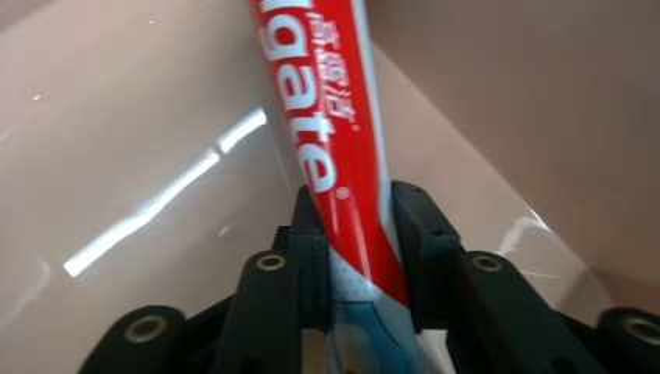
Of the two, pixel column 242, row 122 and pixel column 340, row 91, which is closest to the camera?

pixel column 340, row 91

Find out if the toothpaste tube located at column 327, row 133 is farther than 3.8 centimetres from the camera

yes

From where this photo was taken, how far away is pixel column 422, row 75 in centimetres?

12.6 centimetres

Camera distance of pixel column 366, row 161 in centimetres?

7.8 centimetres

How far is the toothpaste tube located at column 327, row 133 located from pixel column 340, row 91 in centimetres?

1.0 centimetres

